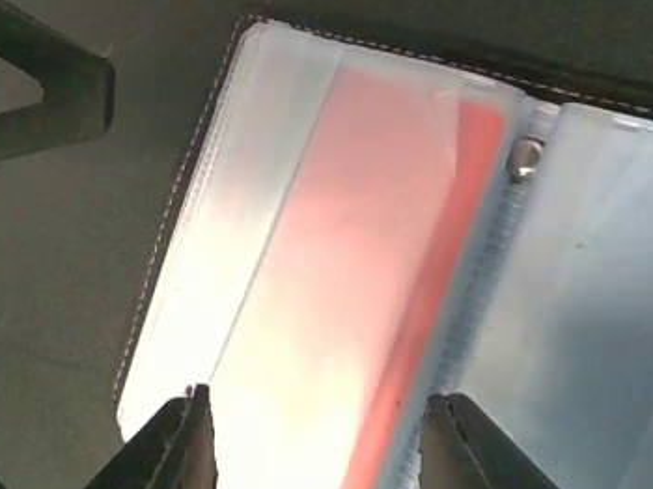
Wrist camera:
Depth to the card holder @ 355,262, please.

5.2 inches

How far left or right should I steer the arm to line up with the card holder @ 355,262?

right: 0.3 inches

